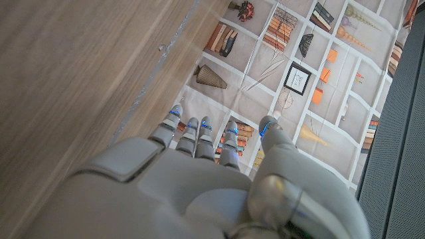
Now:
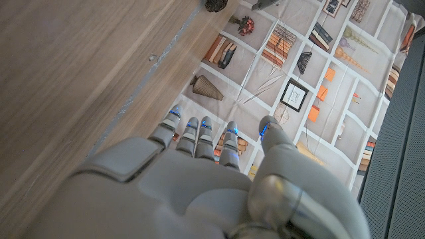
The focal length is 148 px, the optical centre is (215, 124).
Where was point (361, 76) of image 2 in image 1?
[364, 54]
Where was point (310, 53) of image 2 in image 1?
[311, 35]
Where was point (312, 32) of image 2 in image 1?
[313, 13]
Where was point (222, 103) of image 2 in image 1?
[226, 91]
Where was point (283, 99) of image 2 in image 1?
[286, 84]
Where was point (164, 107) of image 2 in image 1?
[171, 98]
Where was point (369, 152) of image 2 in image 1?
[372, 130]
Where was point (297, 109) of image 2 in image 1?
[301, 92]
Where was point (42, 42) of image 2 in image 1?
[76, 33]
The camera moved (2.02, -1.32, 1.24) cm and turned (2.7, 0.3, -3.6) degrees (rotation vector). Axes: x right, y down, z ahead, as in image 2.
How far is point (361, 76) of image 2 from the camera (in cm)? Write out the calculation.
Match in image 1: (364, 54)
Lens distortion: small, but non-square pixels can throw off triangulation
Depth by eye ≈ 69.9 cm
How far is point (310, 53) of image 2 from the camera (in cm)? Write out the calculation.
Match in image 1: (311, 35)
Lens distortion: small, but non-square pixels can throw off triangulation
Depth by eye ≈ 67.1 cm
